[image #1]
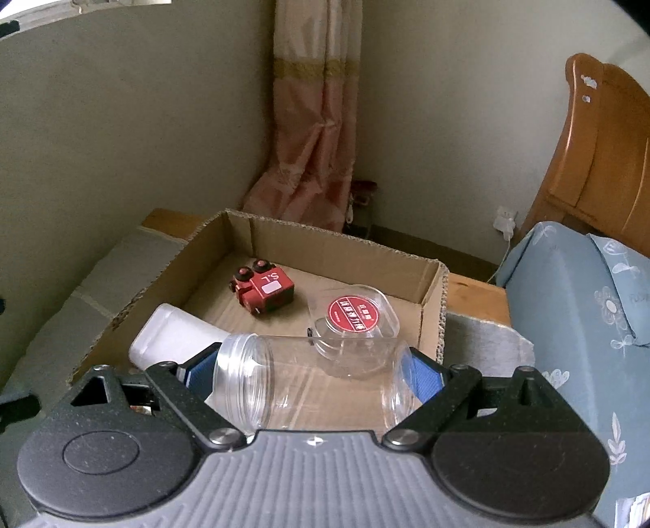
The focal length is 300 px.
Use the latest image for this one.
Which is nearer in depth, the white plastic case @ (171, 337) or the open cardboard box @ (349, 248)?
The white plastic case
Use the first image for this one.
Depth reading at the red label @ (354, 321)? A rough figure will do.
25 cm
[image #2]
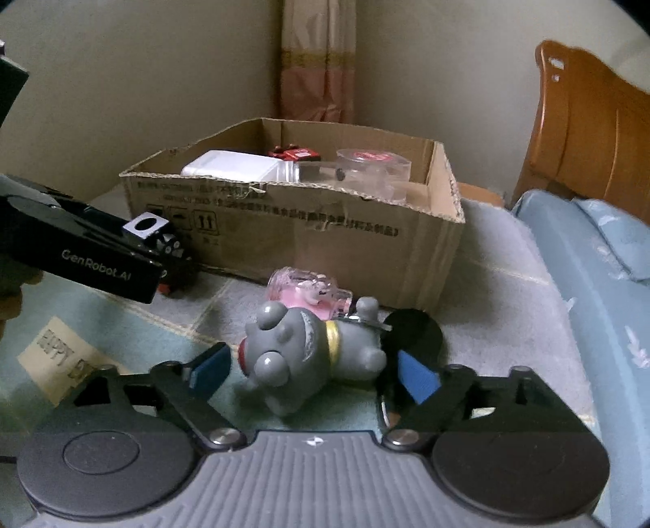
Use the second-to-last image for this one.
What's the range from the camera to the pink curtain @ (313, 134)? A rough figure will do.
76 cm
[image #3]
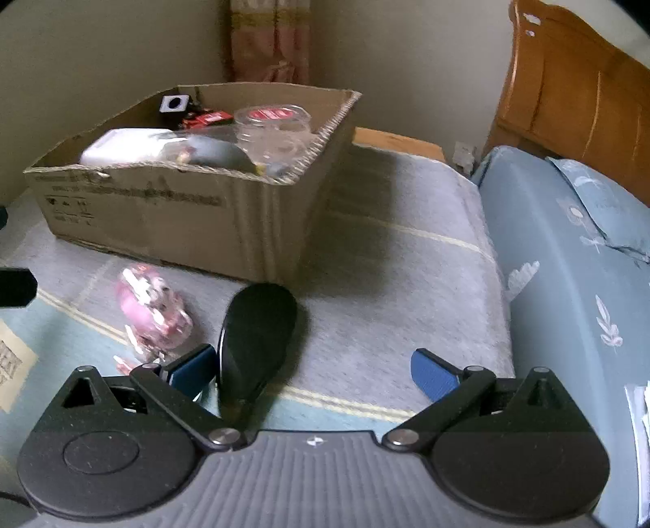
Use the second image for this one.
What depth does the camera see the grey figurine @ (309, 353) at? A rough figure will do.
13 cm
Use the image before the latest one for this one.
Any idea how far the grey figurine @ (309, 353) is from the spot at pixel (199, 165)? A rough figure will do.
21 cm
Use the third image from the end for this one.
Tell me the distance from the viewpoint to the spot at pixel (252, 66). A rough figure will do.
62 cm
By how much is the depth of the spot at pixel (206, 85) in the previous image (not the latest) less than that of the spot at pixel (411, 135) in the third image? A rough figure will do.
52 cm
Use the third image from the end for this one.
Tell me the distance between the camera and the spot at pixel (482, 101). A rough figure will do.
77 cm
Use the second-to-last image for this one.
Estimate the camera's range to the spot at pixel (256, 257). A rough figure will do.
20 cm
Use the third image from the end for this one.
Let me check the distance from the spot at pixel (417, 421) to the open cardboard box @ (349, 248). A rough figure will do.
25 cm
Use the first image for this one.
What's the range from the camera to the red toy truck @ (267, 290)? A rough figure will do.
29 cm
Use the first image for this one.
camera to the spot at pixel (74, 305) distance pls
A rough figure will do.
29 cm
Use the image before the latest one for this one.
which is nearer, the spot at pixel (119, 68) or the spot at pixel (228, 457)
The spot at pixel (228, 457)
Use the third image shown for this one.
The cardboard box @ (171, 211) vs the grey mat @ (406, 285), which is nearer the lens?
The cardboard box
